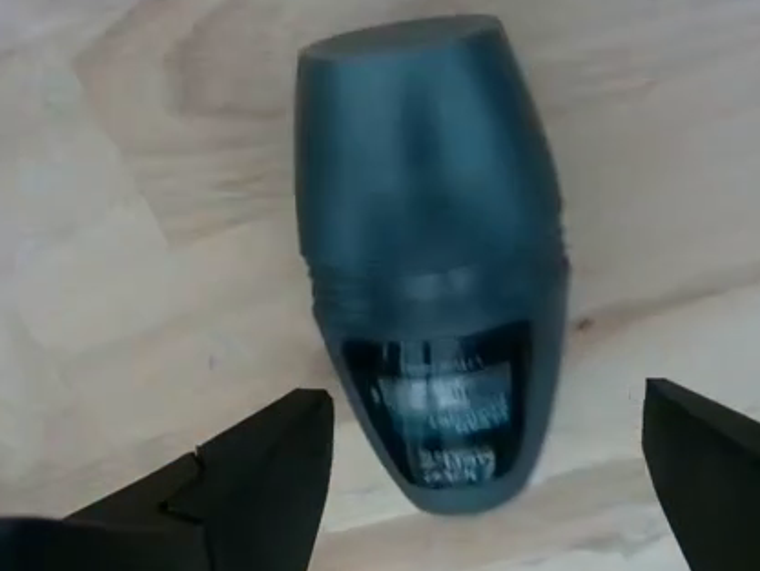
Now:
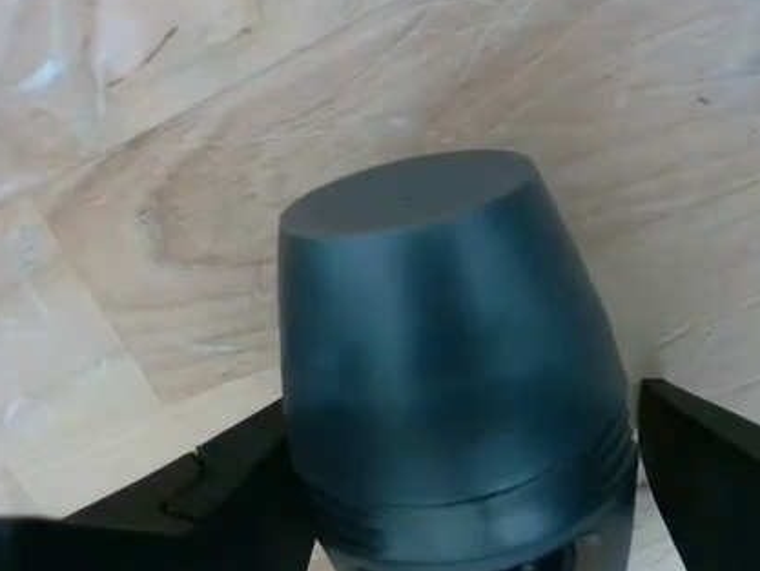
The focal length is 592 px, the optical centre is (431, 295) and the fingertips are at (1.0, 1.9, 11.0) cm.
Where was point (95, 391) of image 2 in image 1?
[107, 233]
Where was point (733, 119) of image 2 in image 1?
[674, 12]
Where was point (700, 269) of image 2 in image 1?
[637, 139]
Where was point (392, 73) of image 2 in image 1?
out of view
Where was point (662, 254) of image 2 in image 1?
[610, 124]
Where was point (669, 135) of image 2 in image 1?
[625, 23]
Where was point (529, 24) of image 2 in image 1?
out of view
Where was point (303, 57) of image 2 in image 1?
out of view
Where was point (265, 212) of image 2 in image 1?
[280, 68]
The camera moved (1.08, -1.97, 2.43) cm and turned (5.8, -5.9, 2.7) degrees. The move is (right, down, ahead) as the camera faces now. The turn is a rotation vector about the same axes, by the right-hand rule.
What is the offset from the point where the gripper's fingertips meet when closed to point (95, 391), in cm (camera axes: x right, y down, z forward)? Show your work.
Match in image 1: (107, 233)
Lens distortion: small
Corrected for the turn = (107, 233) rotated by (-5.8, 5.9, -2.7) degrees = (182, 308)
Parallax in x = 182 - 95 = 87 px
Pixels from centre = 182 - 431 = -249 px
Depth = (focal length × move right - pixels from centre × move ahead) / parallax = (592 × 1.08 - (-249) × 2.43) / 87 = (639.36 - (-605.07)) / 87 = 1244.43 / 87 = 14.3 cm
Right of the camera = (x - centre x) × depth / focal length = (95 - 431) × 14.3 / 592 = -8.1 cm
Down from the camera = (y - centre y) × depth / focal length = (391 - 295) × 14.3 / 592 = 2.3 cm
From the fingertips = (right, down, depth) - fingertips = (-8.1, 2.3, 14.3) - (1.0, 1.9, 11.0) = (-9.1, 0.4, 3.3) cm
Between the fingers? no
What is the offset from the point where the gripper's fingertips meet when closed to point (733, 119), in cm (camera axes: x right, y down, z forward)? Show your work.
Match in image 1: (674, 12)
Lens distortion: small
Corrected for the turn = (674, 12) rotated by (-5.8, 5.9, -2.7) degrees = (723, 59)
Parallax in y = 59 - 119 = -60 px
Pixels from centre = 59 - 295 = -236 px
Depth = (focal length × move down - pixels from centre × move ahead) / parallax = (592 × (-1.97) - (-236) × 2.43) / (-60) = (-1166.24 - (-573.48)) / (-60) = -592.76 / (-60) = 9.9 cm
Right of the camera = (x - centre x) × depth / focal length = (733 - 431) × 9.9 / 592 = 5.1 cm
Down from the camera = (y - centre y) × depth / focal length = (119 - 295) × 9.9 / 592 = -2.9 cm
From the fingertips = (right, down, depth) - fingertips = (5.1, -2.9, 9.9) - (1.0, 1.9, 11.0) = (4.1, -4.8, -1.1) cm
Between the fingers? no
